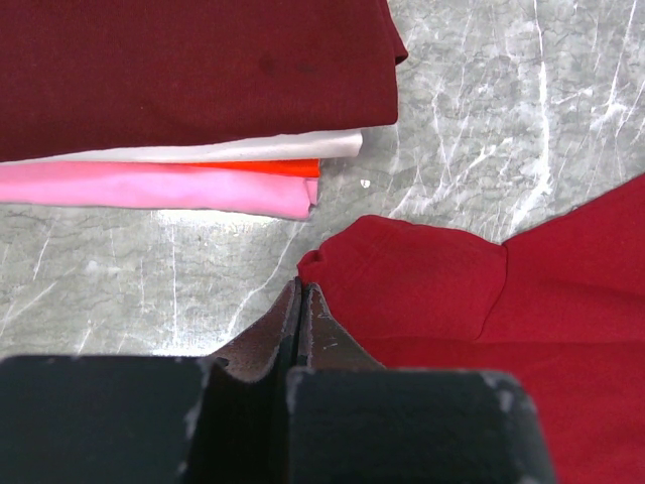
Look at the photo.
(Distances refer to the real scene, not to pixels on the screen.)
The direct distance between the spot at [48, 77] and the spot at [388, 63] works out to 6.2 inches.
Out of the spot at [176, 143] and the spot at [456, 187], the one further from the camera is the spot at [456, 187].
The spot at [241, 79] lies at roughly 7.3 inches from the camera.
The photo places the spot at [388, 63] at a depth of 8.0 inches.
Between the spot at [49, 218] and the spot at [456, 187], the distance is 11.7 inches.
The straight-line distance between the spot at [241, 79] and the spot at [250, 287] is 6.0 inches.
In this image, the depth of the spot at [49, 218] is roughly 10.8 inches.
